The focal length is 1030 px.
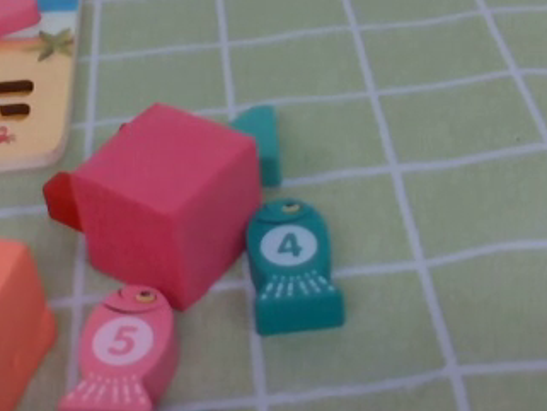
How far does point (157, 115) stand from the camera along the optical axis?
0.298 metres

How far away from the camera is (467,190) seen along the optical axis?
1.075 ft

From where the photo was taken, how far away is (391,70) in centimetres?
37.6

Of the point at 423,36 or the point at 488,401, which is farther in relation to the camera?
the point at 423,36

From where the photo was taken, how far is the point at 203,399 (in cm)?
27.3

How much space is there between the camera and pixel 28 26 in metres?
0.396

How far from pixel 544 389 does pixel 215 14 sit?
20.5 cm

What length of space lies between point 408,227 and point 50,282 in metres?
0.109

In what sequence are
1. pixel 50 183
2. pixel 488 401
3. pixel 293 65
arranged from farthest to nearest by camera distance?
pixel 293 65 > pixel 50 183 > pixel 488 401

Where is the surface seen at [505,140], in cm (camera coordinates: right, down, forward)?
(7.7, -2.2, 34.4)

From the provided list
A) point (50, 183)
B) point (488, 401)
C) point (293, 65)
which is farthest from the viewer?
point (293, 65)

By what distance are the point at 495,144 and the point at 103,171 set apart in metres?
0.136

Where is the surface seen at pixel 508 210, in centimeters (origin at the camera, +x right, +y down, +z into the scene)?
(7.2, 0.1, 32.1)

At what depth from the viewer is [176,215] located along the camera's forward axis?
0.269 meters

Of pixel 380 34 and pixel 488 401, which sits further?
pixel 380 34

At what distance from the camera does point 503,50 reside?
38.2 cm

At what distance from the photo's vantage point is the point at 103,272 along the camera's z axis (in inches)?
11.97

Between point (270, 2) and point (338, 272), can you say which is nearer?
point (338, 272)

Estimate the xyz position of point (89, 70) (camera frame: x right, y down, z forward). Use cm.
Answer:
(-6.9, -5.1, 38.2)

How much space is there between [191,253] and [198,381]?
34mm

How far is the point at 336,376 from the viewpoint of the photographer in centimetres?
27.7

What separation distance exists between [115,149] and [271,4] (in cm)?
14.7
